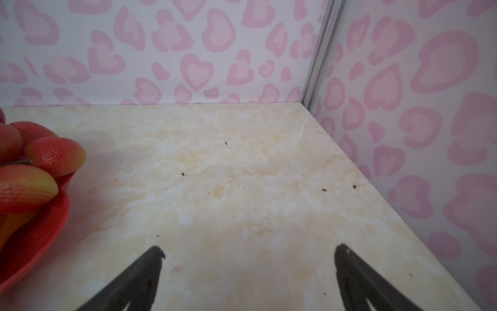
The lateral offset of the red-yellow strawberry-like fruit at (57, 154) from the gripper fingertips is 7in left.
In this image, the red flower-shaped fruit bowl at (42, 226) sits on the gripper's left.
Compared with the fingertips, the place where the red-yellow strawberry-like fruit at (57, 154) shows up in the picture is higher.
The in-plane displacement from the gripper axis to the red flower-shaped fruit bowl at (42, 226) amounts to 7in left and 1in down.
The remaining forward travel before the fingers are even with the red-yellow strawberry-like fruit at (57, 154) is 3in.
